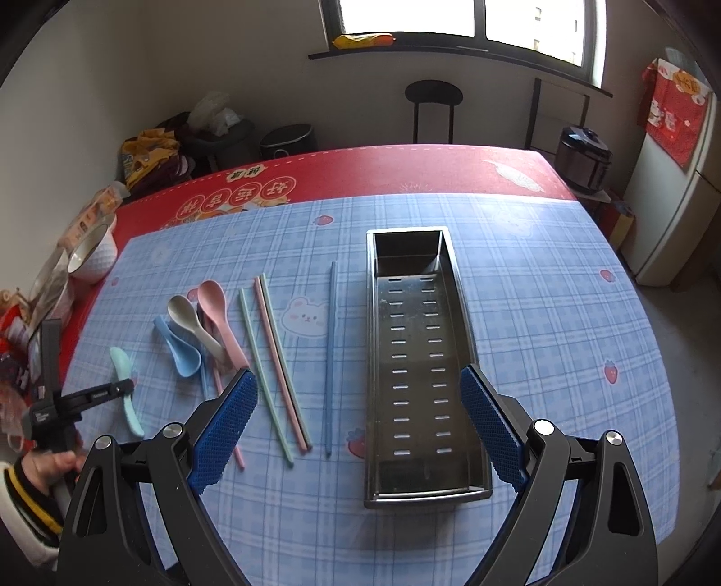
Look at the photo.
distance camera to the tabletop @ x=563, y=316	26 cm
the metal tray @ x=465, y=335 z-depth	23 cm
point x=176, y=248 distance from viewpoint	43 cm
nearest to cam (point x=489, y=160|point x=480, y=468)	point x=480, y=468
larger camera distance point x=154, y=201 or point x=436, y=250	point x=154, y=201
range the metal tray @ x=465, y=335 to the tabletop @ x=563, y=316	15 cm
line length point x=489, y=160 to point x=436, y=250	33 cm
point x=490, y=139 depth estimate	110 cm
